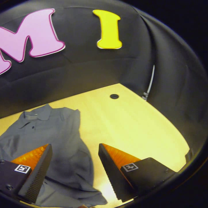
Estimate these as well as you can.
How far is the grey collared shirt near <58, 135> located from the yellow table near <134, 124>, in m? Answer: 0.312
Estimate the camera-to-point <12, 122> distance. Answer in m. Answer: 0.342
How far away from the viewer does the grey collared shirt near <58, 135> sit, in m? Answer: 0.313
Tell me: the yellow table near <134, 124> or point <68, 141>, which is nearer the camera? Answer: point <68, 141>
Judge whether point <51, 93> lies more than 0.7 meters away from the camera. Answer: no
